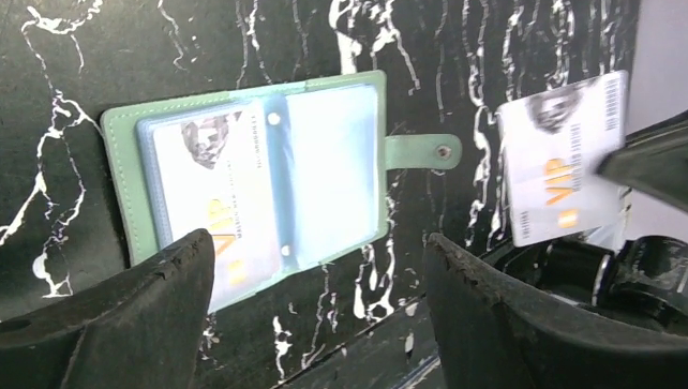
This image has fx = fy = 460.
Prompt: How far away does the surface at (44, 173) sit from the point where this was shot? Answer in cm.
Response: Roughly 16.5 cm

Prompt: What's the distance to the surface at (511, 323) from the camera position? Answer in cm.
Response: Roughly 7.9 cm

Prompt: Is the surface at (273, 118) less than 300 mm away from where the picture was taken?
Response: Yep

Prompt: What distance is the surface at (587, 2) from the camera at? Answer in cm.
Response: Roughly 47.9 cm

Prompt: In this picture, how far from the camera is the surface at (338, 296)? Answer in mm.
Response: Roughly 294 mm

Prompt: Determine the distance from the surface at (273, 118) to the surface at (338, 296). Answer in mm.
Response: Roughly 128 mm

